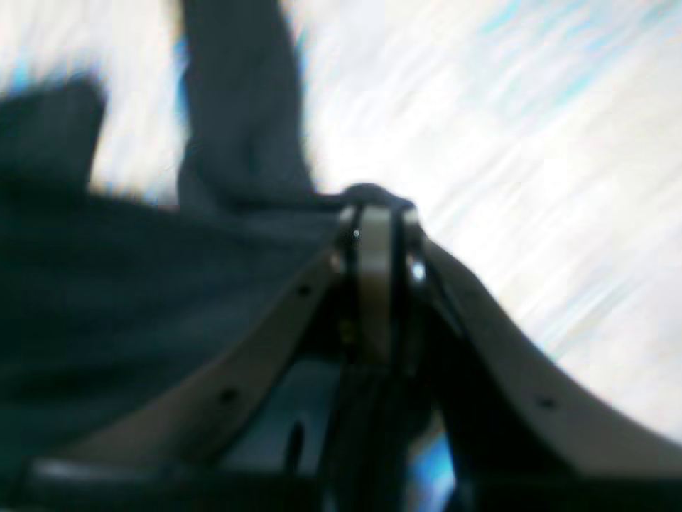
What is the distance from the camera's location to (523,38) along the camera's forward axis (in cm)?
24.6

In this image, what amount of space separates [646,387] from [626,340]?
0.024 metres

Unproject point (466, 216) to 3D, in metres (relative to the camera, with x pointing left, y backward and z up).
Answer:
(-0.075, -0.225, 0.024)

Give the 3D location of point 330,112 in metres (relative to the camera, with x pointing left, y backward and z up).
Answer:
(0.006, -0.277, 0.101)

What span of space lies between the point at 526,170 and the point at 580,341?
10.2cm

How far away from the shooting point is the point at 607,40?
227 mm

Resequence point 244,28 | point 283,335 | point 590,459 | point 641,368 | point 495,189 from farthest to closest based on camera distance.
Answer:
point 244,28 > point 495,189 > point 641,368 > point 283,335 > point 590,459

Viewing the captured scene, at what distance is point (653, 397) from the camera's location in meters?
0.174

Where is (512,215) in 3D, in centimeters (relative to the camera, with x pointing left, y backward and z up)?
(-10.0, -21.7, 2.3)

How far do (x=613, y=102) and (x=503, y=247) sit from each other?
0.369ft

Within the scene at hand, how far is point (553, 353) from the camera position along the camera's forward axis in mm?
192

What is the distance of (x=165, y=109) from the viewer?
0.313 meters

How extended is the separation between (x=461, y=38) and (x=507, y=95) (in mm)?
58

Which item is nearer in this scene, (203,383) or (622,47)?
(203,383)

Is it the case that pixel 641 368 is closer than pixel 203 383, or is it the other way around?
pixel 203 383

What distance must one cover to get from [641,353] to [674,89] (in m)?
0.156

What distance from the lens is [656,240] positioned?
190 millimetres

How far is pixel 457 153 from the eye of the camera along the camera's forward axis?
23.8 cm

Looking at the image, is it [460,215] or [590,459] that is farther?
[460,215]

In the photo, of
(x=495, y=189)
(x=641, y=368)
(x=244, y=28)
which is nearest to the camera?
(x=641, y=368)

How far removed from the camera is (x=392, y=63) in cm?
27.2

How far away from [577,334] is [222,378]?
19.2cm

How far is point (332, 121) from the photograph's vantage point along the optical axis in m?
0.274
